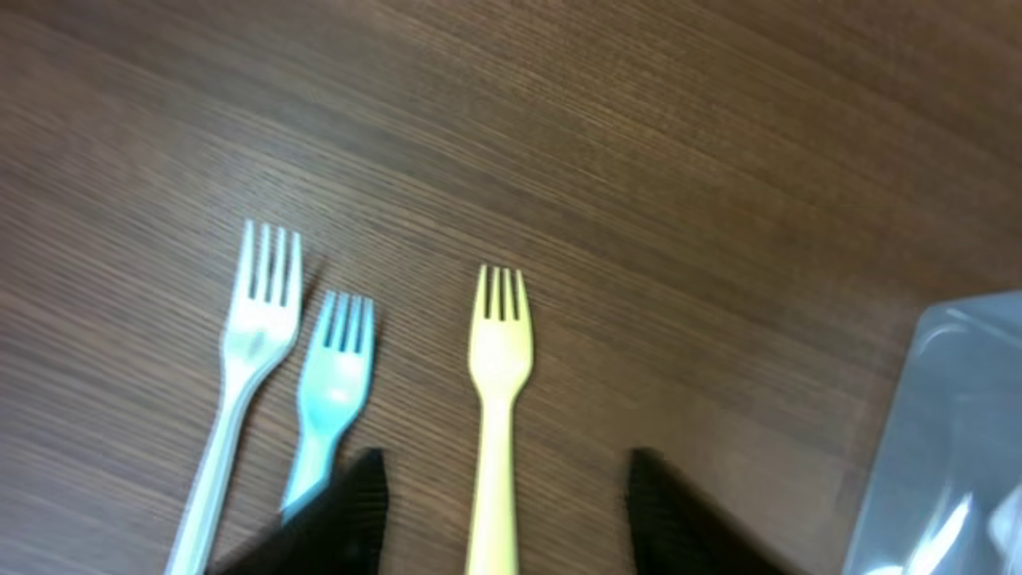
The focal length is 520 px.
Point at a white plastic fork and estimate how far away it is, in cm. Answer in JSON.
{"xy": [261, 329], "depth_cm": 20.8}
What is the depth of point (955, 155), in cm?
26.9
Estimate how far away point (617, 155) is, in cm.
24.3
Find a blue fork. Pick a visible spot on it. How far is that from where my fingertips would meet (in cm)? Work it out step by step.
Where the fingertips would meet: pixel (506, 472), depth: about 9.5 cm
Blue fork: pixel (339, 358), depth: about 20.9 cm
Ahead = object depth - fingertip depth = 20.9 - 9.5 = 11.4 cm
Right of the fingertips: about -6.9 cm
Down from the fingertips: about -0.6 cm
Distance = sqrt(ahead^2 + right^2 + down^2) = sqrt(11.4^2 + (-6.9)^2 + (-0.6)^2) = 13.3 cm
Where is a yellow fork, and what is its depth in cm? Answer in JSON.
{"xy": [502, 325], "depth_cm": 22.1}
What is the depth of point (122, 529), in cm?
19.5
